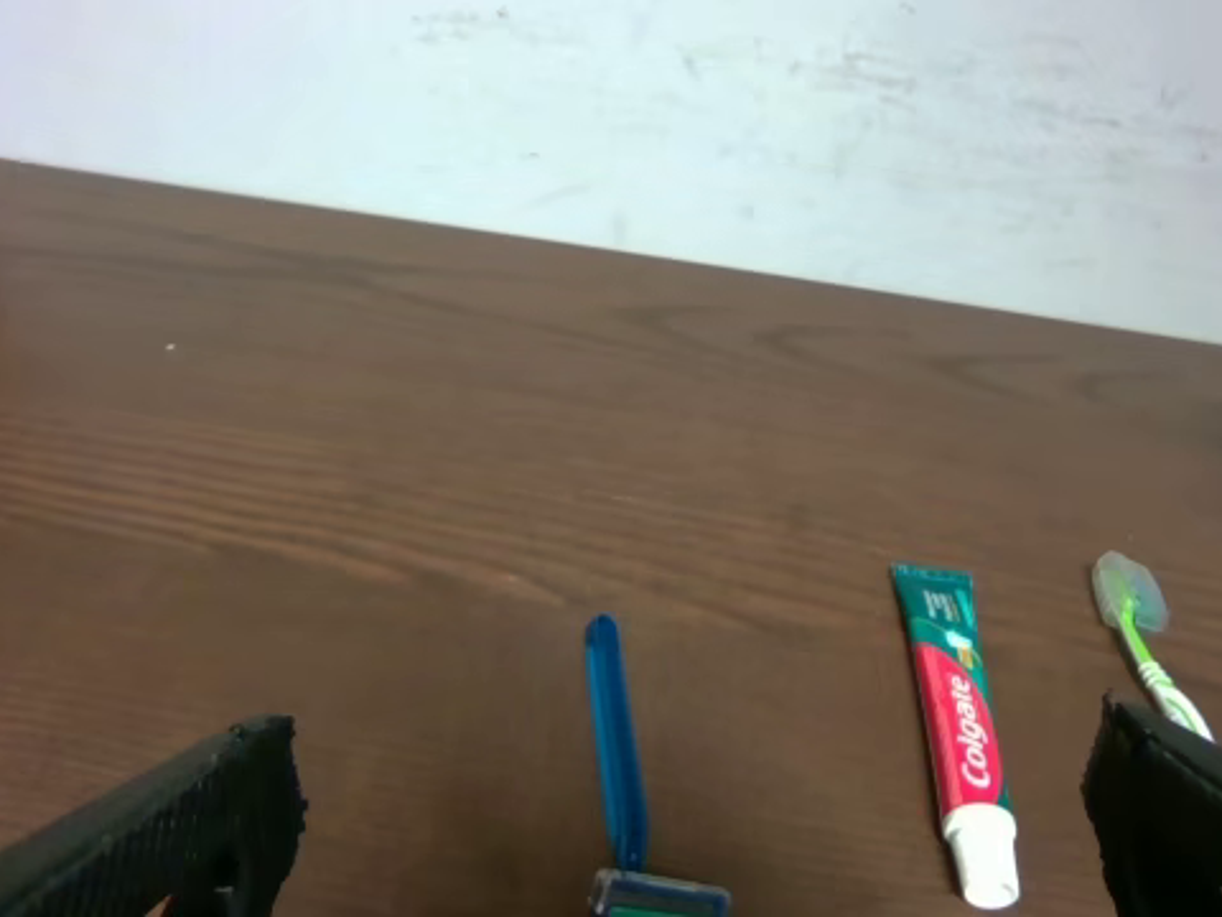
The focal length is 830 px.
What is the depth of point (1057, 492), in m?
0.430
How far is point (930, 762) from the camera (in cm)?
28.6
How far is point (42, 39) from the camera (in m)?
0.530
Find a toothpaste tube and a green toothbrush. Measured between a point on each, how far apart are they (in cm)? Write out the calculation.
Toothpaste tube: pixel (935, 589), depth: about 34.0 cm
Green toothbrush: pixel (1134, 607), depth: about 34.7 cm
Gap across the image: about 8.7 cm
Depth gap = 34.7 - 34.0 = 0.7 cm
Straight-line distance = sqrt(gap across the image^2 + depth gap^2) = sqrt(8.7^2 + 0.7^2) = 8.7 cm
